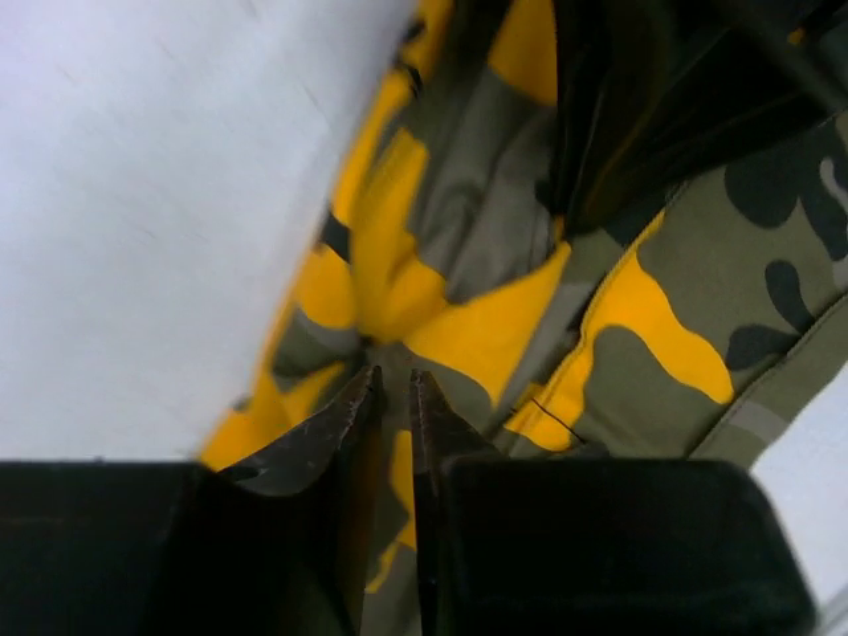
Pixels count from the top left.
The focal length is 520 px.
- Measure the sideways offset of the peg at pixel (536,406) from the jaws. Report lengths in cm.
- I can't see the peg here.
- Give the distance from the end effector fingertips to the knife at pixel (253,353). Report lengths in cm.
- I can't find the knife in this picture.
